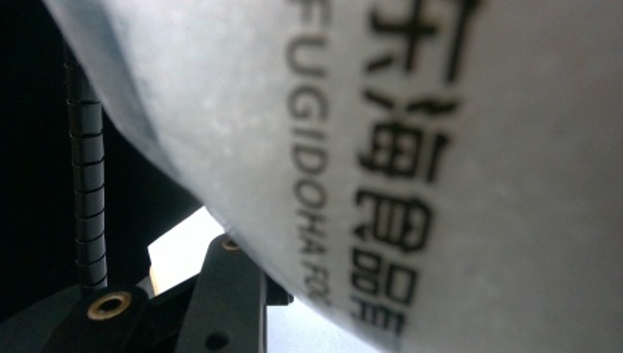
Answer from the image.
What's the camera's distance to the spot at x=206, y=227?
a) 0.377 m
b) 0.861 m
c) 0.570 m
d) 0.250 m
a) 0.377 m

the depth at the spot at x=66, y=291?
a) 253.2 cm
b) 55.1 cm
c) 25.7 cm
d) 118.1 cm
c) 25.7 cm

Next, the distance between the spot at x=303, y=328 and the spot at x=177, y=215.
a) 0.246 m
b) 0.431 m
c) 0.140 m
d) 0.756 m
a) 0.246 m

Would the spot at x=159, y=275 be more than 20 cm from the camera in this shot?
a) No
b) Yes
b) Yes

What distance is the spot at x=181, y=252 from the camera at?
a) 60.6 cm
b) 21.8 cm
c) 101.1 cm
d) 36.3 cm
d) 36.3 cm

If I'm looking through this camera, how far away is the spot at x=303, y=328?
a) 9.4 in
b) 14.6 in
a) 9.4 in

